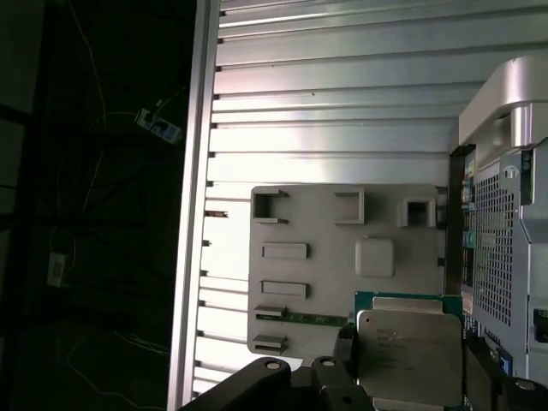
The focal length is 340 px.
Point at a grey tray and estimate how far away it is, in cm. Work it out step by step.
Pixel: (317, 227)
Endpoints: (248, 272), (443, 272)
Apparent span = 443 - 248 = 195 px
True span ≈ 19.1 cm
Depth = focal length × true span / apparent span = 340 × 19.1 / 195 = 33.3 cm
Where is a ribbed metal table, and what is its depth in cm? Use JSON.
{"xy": [342, 111], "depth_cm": 35.0}
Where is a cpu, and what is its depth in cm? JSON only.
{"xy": [403, 342], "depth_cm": 15.8}
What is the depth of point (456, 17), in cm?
32.3
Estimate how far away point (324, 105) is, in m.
0.357
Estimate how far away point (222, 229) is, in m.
0.382
